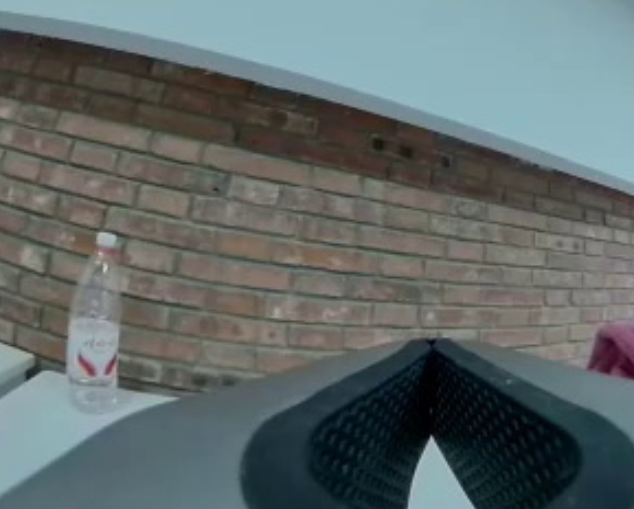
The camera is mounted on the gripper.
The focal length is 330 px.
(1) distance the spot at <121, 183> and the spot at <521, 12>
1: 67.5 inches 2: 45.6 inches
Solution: 2
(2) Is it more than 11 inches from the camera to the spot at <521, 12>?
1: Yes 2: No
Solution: 1
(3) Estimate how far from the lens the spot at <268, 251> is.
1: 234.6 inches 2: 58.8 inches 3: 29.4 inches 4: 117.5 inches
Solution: 3
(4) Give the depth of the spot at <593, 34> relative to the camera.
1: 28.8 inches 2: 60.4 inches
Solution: 1
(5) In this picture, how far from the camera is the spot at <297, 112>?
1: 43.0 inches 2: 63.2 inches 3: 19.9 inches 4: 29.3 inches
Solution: 4
